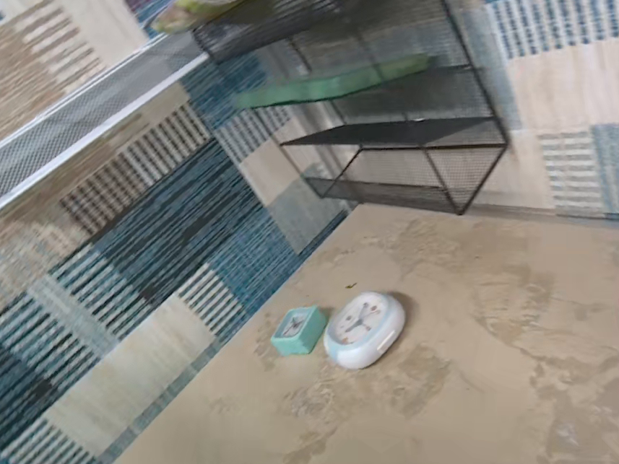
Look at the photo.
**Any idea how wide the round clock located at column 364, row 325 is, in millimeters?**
Approximately 105 mm.

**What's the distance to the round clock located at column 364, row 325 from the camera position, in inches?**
Somewhere near 24.4 in.

